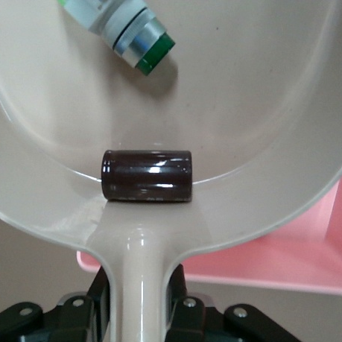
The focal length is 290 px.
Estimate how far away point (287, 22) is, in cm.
15.0
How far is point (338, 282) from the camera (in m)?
0.317
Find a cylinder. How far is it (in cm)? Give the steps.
Position in the image: (147, 175)
Opposite edges: (101, 176), (192, 176)
Span in pixels = 192 − 101 = 91 px
Physical span ≈ 5.0 cm
Distance = focal length × physical span ÷ span in pixels = 290 × 5.0 ÷ 91 = 15.9 cm
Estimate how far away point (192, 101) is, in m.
0.167
